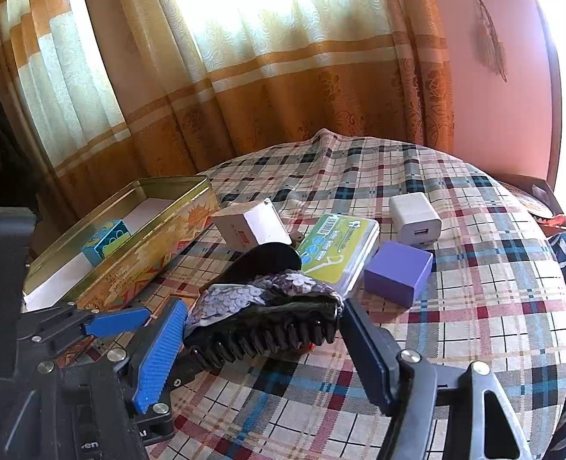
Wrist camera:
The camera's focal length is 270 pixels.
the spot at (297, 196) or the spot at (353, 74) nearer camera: The spot at (297, 196).
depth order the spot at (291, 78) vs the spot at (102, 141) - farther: The spot at (102, 141).
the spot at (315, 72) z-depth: 578 mm.
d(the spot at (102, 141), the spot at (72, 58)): 428 mm.
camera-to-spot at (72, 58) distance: 671 mm.
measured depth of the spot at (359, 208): 268 mm.
